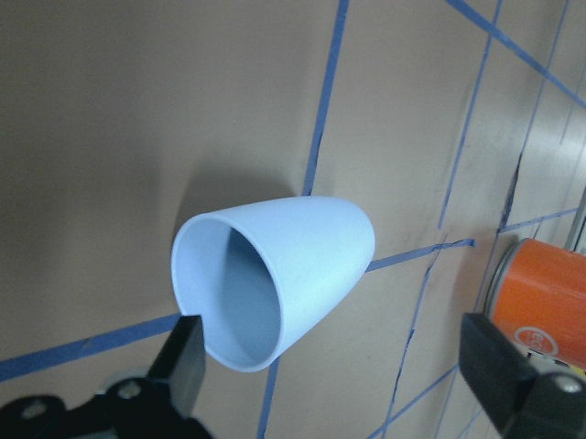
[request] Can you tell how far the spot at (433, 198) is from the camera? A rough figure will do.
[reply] approx. 46 centimetres
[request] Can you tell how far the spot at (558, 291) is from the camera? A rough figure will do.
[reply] approx. 66 centimetres
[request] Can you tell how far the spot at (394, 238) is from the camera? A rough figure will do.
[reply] approx. 42 centimetres
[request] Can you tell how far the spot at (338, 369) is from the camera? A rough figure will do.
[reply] approx. 41 centimetres
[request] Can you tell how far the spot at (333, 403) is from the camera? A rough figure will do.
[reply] approx. 43 centimetres
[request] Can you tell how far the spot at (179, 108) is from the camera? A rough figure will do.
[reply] approx. 21 centimetres
